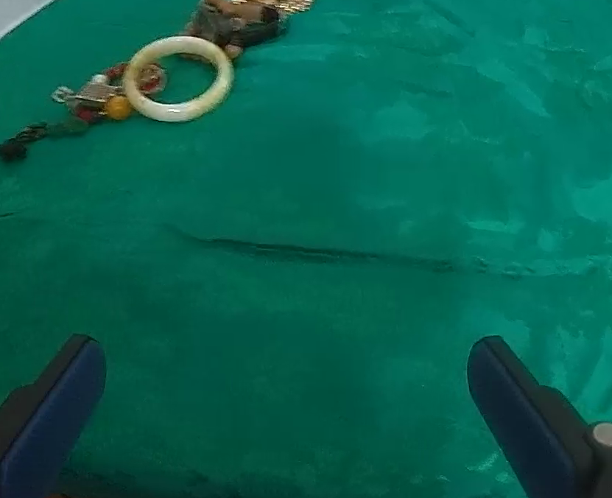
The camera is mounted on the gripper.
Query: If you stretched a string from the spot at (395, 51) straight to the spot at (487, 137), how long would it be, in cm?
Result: Roughly 11.7 cm
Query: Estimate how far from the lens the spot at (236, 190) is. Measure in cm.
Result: Roughly 27.4 cm
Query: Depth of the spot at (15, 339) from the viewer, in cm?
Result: Roughly 21.6 cm
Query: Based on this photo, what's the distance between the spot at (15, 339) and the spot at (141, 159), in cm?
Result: Roughly 14.3 cm
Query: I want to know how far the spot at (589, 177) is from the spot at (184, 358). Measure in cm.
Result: Roughly 29.2 cm
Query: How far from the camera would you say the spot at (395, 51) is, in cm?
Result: Roughly 35.7 cm
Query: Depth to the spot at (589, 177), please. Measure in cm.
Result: Roughly 28.3 cm
